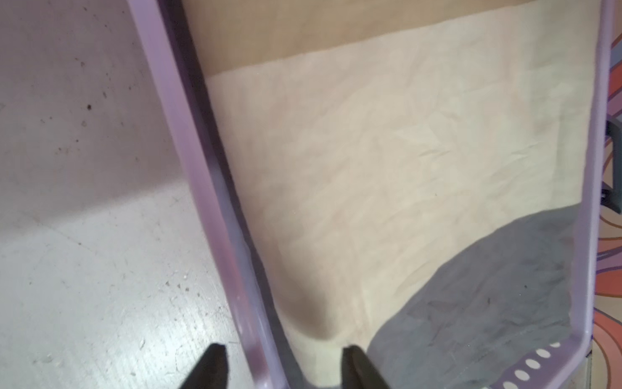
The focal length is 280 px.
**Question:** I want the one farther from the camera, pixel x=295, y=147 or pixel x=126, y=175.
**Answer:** Pixel x=126, y=175.

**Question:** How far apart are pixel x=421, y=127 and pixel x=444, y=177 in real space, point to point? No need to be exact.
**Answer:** Around 3 cm.

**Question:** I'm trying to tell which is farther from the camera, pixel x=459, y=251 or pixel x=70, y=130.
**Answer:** Pixel x=459, y=251.

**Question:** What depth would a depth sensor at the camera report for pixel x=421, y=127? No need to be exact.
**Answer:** Around 11 cm.

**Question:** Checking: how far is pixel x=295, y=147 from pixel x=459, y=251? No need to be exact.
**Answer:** Around 11 cm.

